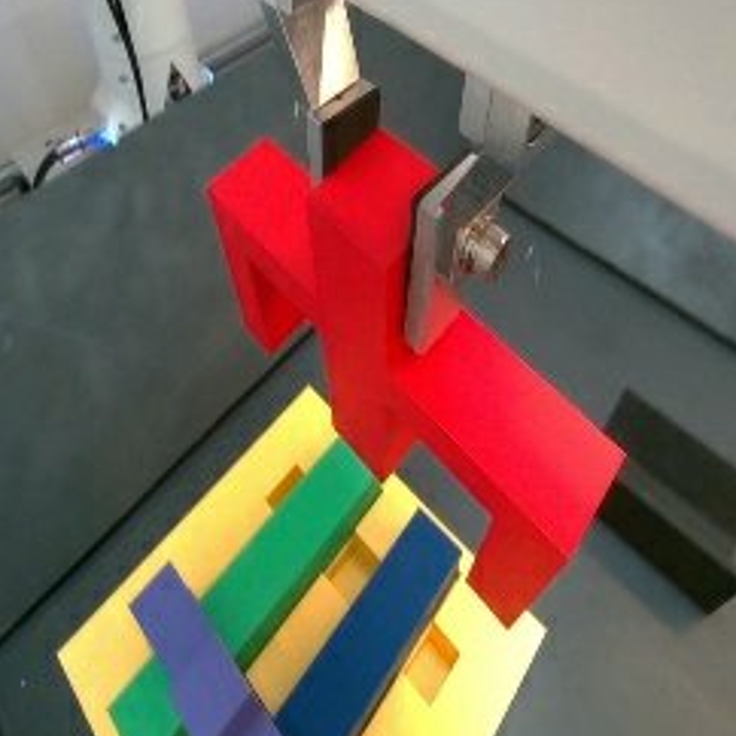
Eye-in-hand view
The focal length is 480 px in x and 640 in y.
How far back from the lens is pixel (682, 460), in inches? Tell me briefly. Looking through the camera, pixel (682, 460) is about 16.3 inches away.
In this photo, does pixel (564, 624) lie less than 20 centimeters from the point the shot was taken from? no
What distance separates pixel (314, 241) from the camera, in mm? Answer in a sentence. The estimated depth of pixel (314, 241) from the camera is 140 millimeters.
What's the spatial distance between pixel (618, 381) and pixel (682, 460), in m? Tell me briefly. Pixel (618, 381) and pixel (682, 460) sit about 0.089 meters from each other.
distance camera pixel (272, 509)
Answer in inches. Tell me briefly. Measured from the camera, pixel (272, 509) is 14.1 inches away.
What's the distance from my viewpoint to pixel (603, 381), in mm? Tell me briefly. Pixel (603, 381) sits 486 millimeters from the camera.
